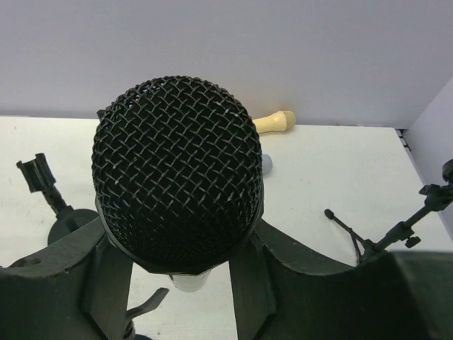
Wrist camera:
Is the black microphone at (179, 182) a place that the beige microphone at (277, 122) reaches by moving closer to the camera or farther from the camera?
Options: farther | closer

closer

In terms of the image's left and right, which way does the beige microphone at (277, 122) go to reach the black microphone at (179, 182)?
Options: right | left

left

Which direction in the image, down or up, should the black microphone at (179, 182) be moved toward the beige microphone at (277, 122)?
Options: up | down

up

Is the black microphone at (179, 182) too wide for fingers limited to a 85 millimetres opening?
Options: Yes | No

No

